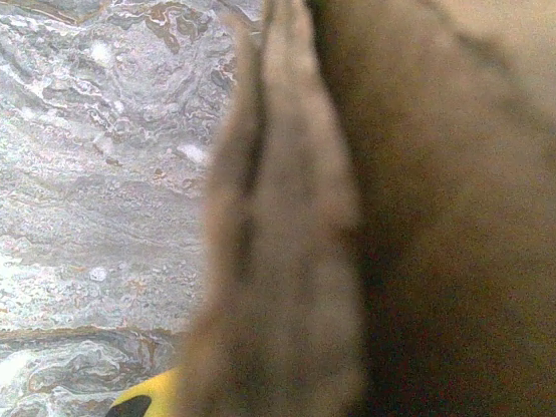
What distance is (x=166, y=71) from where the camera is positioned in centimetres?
31.8

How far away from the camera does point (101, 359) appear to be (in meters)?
0.261

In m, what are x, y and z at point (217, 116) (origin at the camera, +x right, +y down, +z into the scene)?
(-0.050, -0.076, 0.323)

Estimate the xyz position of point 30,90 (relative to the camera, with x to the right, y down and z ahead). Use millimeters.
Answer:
(-182, -87, 284)

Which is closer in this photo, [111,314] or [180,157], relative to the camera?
[111,314]

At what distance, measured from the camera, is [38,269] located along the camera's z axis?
261 millimetres

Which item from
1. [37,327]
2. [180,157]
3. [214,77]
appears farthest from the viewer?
[214,77]

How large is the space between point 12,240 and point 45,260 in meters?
0.025

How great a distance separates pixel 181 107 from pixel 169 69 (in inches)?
1.36

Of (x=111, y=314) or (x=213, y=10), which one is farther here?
(x=213, y=10)

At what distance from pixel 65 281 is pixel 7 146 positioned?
104mm

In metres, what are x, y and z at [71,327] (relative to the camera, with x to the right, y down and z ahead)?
(-0.138, 0.079, 0.260)

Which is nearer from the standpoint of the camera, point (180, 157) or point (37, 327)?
point (37, 327)

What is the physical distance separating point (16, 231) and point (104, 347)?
0.324 feet

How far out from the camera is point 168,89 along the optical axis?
1.035 ft

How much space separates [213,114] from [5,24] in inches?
6.56

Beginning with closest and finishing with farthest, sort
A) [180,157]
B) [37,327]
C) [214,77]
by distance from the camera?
[37,327] < [180,157] < [214,77]

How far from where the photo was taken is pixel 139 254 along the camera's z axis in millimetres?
283

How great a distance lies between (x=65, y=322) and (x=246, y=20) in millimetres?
286

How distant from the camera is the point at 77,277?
26.7 centimetres

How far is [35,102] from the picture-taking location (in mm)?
283

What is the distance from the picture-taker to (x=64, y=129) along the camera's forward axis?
0.285 m

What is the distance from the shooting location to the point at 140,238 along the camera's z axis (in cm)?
28.5
